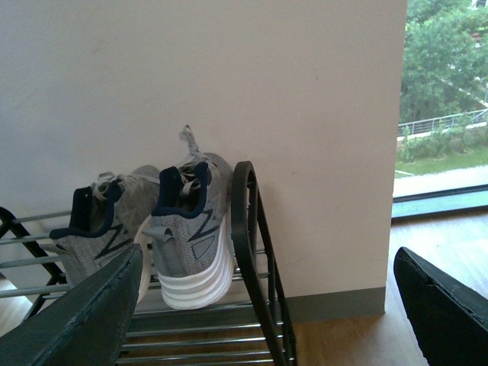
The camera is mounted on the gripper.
The off-center distance of the sneaker at pixel x=188, y=229 from the gripper centerline is 63 mm to the left.
Only counting the approach direction, the sneaker at pixel x=188, y=229 is forward of the fingertip plane by 162 mm.
